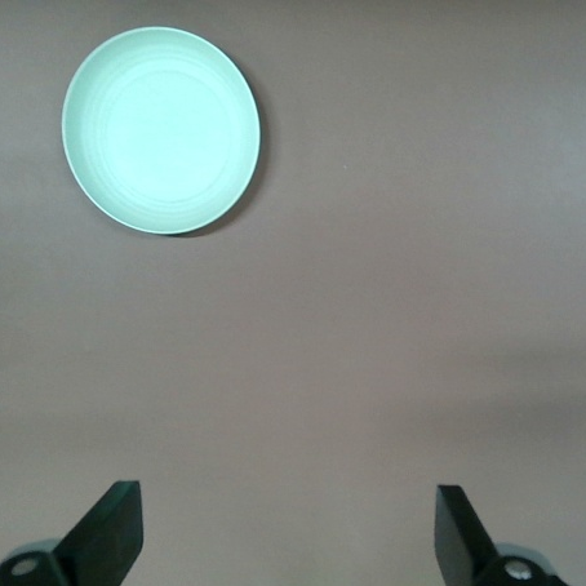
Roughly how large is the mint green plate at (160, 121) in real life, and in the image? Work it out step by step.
True span ≈ 22.6 cm
Opposite edges: (161, 27), (161, 232)
Span in the image = 232 - 27 = 205 px
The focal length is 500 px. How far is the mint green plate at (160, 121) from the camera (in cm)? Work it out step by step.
Depth = focal length · true span / span in the image = 500 · 22.6 / 205 = 55.1 cm
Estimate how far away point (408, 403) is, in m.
0.636
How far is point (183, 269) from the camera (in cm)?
61.6
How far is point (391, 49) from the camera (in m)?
0.569
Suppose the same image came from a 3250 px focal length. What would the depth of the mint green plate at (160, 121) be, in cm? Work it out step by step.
Depth = focal length · true span / span in the image = 3250 · 22.6 / 205 = 358.3 cm
